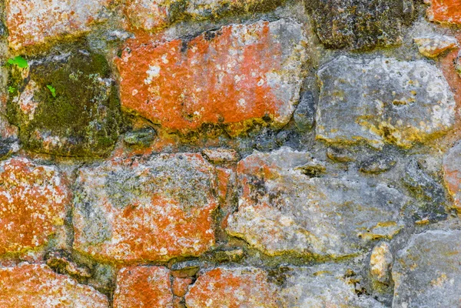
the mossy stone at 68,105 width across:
0.24 metres
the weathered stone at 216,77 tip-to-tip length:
0.39 metres
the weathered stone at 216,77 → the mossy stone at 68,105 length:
0.34 metres
